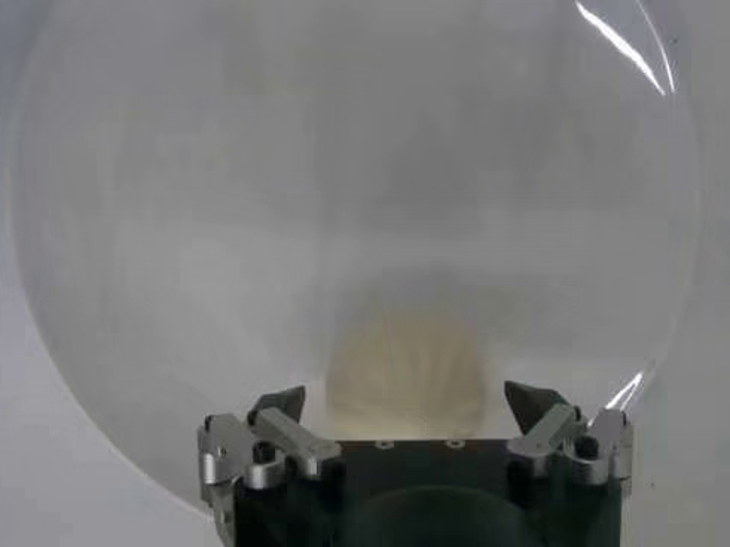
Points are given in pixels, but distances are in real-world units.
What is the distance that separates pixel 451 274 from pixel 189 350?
13.3cm

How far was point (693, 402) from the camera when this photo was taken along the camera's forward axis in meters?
0.276

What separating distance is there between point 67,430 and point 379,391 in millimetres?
152

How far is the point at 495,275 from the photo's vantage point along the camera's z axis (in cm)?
25.1

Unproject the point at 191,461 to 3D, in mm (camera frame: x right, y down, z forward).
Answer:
(-79, 86, 224)

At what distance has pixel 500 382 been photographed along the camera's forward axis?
0.839 feet

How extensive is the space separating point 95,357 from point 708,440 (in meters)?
0.338

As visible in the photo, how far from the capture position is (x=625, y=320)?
0.247m

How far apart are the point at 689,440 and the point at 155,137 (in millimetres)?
334

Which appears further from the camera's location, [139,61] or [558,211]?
[558,211]

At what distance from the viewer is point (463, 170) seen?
24.4cm

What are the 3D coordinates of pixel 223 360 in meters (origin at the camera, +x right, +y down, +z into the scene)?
(-0.068, 0.042, 0.240)

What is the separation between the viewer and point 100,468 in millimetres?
241

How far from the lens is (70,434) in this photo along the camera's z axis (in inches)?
9.40

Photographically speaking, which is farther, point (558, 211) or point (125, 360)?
point (558, 211)

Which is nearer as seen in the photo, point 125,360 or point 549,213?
point 125,360

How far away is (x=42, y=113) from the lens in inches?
8.33
